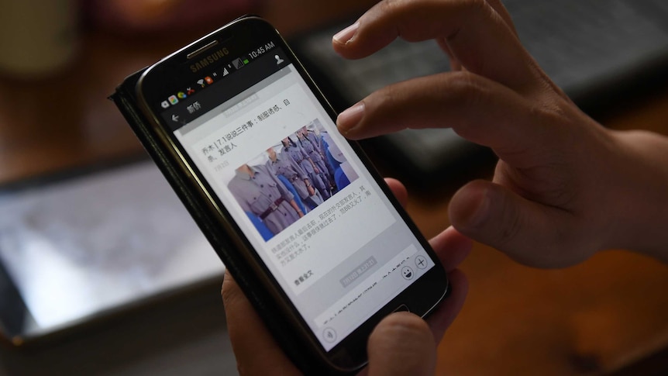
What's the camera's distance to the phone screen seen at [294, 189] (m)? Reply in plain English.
The phone screen seen at [294, 189] appears at a camera distance of 0.383 metres.
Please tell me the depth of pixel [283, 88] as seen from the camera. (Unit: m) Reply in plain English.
In this image, the depth of pixel [283, 88] is roughly 0.392 metres.
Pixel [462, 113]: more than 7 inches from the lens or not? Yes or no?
yes
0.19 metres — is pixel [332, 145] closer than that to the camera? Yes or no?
no
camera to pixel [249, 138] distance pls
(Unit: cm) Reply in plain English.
The distance from the camera to pixel [249, 138] is 38.1 centimetres.
